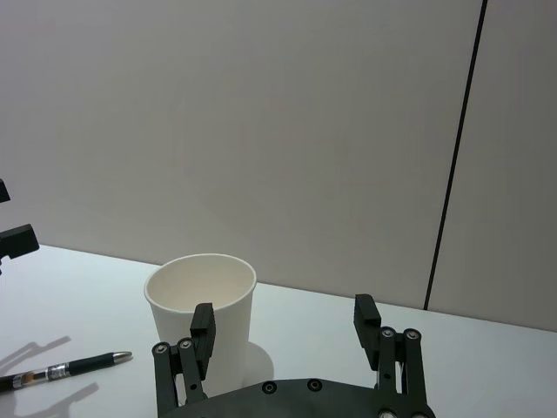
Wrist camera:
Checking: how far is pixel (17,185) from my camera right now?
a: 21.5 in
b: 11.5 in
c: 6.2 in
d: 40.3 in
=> a
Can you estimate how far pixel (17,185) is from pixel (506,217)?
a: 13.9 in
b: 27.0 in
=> b
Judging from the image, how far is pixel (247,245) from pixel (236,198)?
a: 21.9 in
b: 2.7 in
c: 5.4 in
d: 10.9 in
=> b
